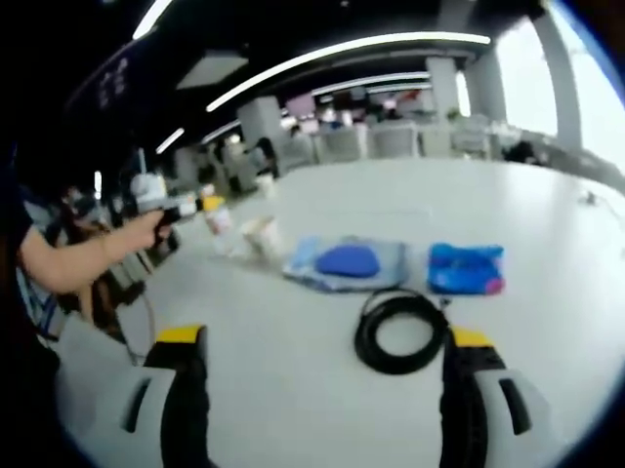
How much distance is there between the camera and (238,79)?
3.361m

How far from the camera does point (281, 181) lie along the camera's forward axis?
1.020 metres

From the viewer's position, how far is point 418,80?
381.9cm

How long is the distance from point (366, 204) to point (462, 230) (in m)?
0.270

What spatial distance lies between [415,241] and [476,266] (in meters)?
0.135

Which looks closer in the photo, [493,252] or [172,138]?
[493,252]

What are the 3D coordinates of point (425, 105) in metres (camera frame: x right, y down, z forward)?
(2.745, -3.488, 4.148)

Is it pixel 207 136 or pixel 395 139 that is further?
pixel 207 136

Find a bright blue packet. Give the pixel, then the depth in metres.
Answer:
(466, 268), 0.252 metres

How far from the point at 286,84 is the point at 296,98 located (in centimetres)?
270.1

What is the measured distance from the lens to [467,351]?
0.064 metres

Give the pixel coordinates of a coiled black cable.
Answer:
[402,331]

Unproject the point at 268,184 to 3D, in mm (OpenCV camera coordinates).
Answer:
(-215, -217, 808)

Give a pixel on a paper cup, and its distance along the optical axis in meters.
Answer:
(262, 237), 0.374 meters

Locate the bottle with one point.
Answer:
[217,218]

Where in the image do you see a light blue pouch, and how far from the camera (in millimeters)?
[347,261], 343 millimeters

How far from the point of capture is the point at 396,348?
20.3 centimetres

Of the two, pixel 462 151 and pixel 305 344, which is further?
pixel 462 151

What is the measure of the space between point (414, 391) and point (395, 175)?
0.724 m

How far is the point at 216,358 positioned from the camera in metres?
0.234

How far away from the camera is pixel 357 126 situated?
7.106ft

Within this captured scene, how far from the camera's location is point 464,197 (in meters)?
0.467
